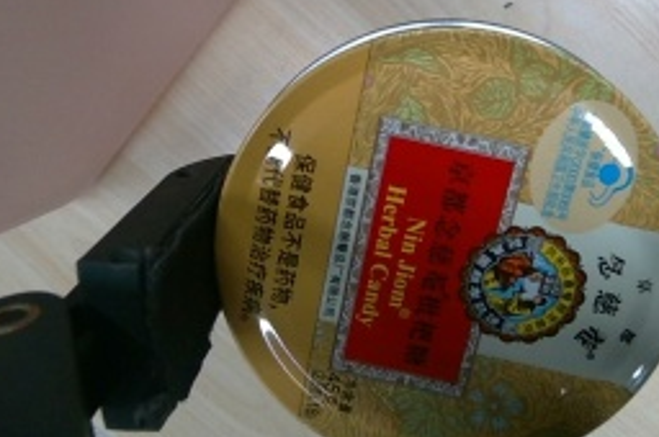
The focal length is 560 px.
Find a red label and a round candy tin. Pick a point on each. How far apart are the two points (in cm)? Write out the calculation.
Red label: pixel (444, 186), depth ≈ 6.9 cm
Round candy tin: pixel (454, 250), depth ≈ 7.1 cm
Difference across the image ≈ 0.8 cm
Depth difference = 7.1 - 6.9 = 0.2 cm
Straight-line distance = √(difference across the image² + depth difference²) = √(0.8² + 0.2²) = 0.8 cm
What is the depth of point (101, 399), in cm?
6.6
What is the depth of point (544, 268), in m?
0.071
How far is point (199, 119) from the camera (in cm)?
21.3
